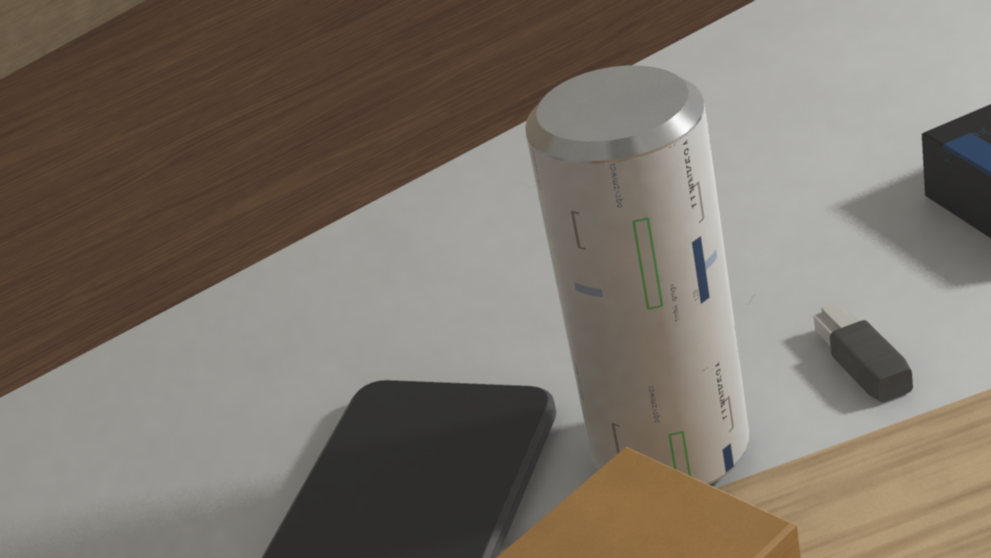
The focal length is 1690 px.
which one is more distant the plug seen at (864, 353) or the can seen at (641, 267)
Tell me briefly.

Probably the plug.

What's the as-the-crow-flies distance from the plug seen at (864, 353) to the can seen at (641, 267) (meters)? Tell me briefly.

I get 0.118 meters.

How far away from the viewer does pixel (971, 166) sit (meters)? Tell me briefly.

Its depth is about 0.629 meters.

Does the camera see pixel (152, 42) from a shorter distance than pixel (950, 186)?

no

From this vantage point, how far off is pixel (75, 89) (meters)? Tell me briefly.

Approximately 2.911 meters.

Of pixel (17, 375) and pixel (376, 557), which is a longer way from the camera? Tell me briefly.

pixel (17, 375)

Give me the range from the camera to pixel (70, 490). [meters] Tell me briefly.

That's 0.615 meters.

